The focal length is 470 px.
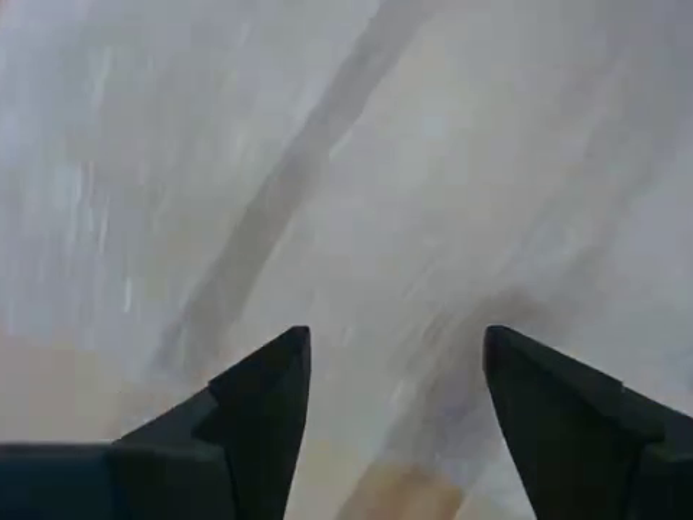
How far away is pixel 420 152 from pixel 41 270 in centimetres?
12.1

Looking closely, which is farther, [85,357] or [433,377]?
[433,377]

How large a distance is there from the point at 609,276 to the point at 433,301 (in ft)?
0.27

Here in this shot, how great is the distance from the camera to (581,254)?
7.27 inches

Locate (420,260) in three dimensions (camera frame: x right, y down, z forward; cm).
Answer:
(2.6, 0.0, 16.5)

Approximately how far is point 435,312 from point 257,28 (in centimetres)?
11.0

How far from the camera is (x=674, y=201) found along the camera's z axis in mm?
193

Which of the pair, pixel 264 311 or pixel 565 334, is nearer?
pixel 264 311

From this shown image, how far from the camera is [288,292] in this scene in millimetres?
153

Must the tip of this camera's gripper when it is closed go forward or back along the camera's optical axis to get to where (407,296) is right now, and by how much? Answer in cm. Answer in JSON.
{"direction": "forward", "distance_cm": 5.6}

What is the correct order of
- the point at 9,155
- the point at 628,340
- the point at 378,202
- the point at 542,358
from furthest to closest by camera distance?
the point at 628,340
the point at 378,202
the point at 9,155
the point at 542,358

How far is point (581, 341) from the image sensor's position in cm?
19.1

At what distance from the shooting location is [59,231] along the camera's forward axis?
0.13 metres

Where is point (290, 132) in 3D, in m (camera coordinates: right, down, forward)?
(-0.017, -0.040, 0.147)

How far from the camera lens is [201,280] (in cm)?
14.4

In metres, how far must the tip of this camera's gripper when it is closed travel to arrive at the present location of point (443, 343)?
0.07

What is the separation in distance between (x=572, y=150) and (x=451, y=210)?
0.06m

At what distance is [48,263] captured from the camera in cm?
13.2

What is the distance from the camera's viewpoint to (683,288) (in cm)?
20.2

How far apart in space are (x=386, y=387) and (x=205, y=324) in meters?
0.07

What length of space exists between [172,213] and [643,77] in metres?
0.18

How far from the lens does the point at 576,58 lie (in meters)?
0.17

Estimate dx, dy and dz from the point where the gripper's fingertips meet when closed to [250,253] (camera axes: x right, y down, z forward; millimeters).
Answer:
(-43, -22, 39)

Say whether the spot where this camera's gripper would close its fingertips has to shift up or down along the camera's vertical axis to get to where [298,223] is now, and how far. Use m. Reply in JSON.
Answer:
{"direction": "up", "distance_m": 0.032}

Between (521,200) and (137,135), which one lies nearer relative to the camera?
(137,135)

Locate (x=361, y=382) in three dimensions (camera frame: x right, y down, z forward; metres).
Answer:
(0.006, 0.043, 0.165)

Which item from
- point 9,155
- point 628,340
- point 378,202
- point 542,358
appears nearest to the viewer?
point 542,358
